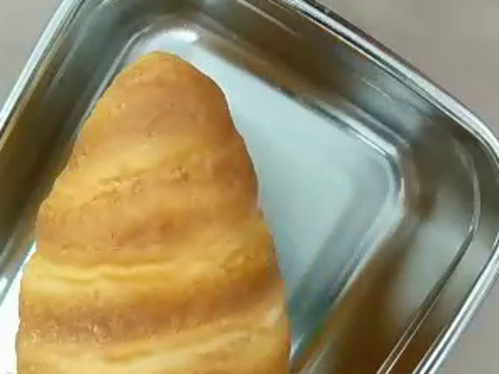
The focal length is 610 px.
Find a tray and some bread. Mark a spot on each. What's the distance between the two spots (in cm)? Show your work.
Tray: pixel (386, 185), depth ≈ 18.8 cm
Bread: pixel (153, 346), depth ≈ 11.1 cm
Offset across the image ≈ 8.0 cm
Depth offset = 18.8 − 11.1 = 7.7 cm
Distance = √(offset across the image² + depth offset²) = √(8.0² + 7.7²) = 11.1 cm
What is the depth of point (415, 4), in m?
0.179
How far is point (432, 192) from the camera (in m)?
0.176
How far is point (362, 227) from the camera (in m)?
0.191
